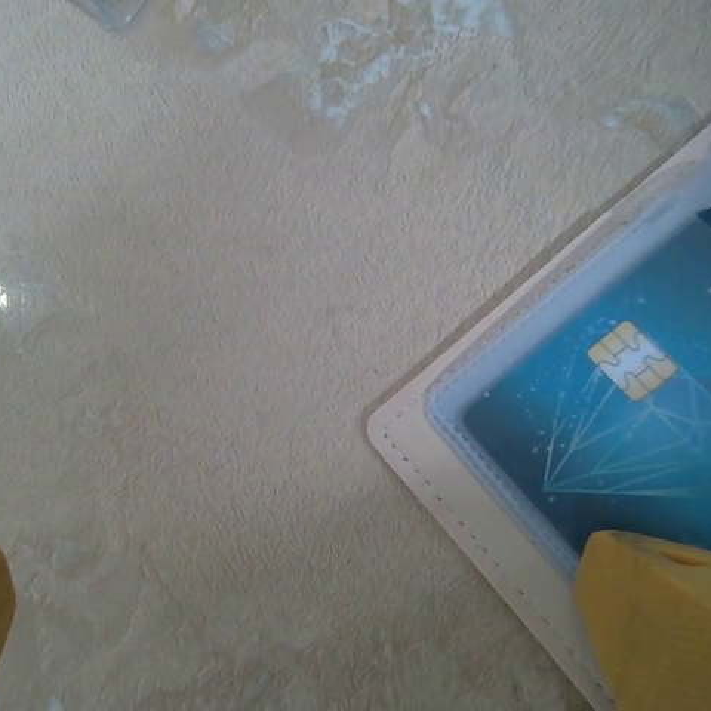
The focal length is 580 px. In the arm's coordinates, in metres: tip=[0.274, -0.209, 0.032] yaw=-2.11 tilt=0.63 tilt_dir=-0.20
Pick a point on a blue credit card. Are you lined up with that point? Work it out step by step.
Blue credit card: at (625, 425)
Where the gripper would land if lowered straight down: (313, 541)
Offset right in the picture ≈ 0.054 m
Offset up in the picture ≈ 0.022 m
Picture right, in the arm's axes = (cos(yaw), sin(yaw)) = (cos(-2.11), sin(-2.11)) = (-0.513, -0.858)
Picture up, in the arm's axes = (-sin(yaw), cos(yaw)) = (0.858, -0.513)
Move = offset right × picture right + offset up × picture up = 0.054 × (-0.513, -0.858) + 0.022 × (0.858, -0.513) = (-0.009, -0.058) m
Target = tip + move = (0.274, -0.209) + (-0.009, -0.058) = (0.265, -0.267) m
Distance to move = √((-0.009)² + (-0.058)²) = 0.059 m
Lined up (within 0.02 m)? 0.059 ≥ 0.02, so no
